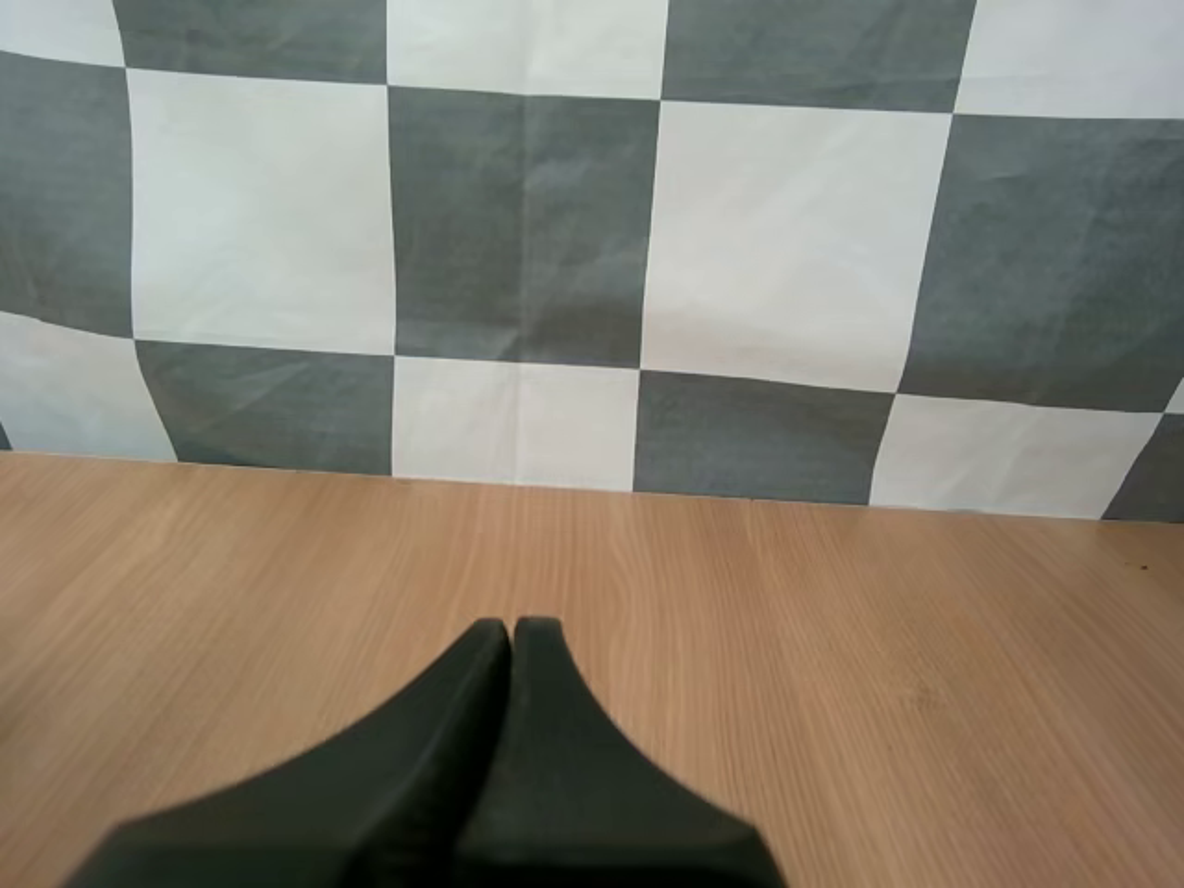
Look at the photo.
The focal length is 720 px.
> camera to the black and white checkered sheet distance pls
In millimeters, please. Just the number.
405
